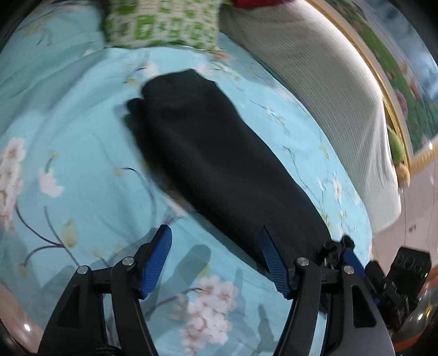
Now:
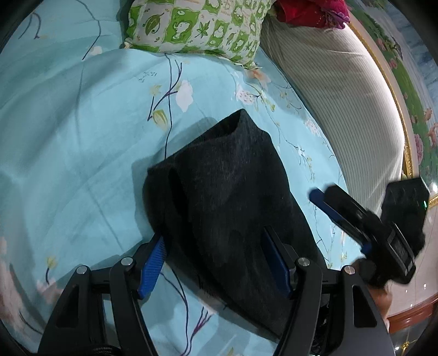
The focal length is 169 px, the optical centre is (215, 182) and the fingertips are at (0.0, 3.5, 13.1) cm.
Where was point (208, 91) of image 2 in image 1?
[169, 66]
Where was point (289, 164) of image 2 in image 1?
[255, 118]
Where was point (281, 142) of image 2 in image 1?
[246, 102]
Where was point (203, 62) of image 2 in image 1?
[165, 50]
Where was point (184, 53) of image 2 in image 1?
[152, 46]
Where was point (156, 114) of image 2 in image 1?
[129, 80]
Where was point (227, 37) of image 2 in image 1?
[184, 29]
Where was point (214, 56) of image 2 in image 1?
[177, 45]
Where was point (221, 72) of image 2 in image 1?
[181, 54]
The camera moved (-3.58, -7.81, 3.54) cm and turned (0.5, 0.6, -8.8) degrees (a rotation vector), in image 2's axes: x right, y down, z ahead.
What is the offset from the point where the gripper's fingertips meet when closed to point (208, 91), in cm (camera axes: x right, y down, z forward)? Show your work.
Same point in image 1: (169, 66)
Lens distortion: too large to triangulate
Depth ≈ 17.0 cm
Right of the camera ≈ -0.8 cm
Down from the camera ≈ -10.2 cm
Offset = (right, down, depth) − fingertips = (-0.8, -10.2, 17.0) − (0.0, 3.5, 13.1) = (-0.8, -13.7, 3.9) cm
Between the fingers? no
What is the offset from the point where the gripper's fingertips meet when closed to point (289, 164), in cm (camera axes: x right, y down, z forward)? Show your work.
Same point in image 1: (255, 118)
Lens distortion: too large to triangulate
Depth ≈ 27.5 cm
Right of the camera ≈ 13.0 cm
Down from the camera ≈ -3.2 cm
Offset = (right, down, depth) − fingertips = (13.0, -3.2, 27.5) − (0.0, 3.5, 13.1) = (13.0, -6.7, 14.4) cm
Between the fingers? no
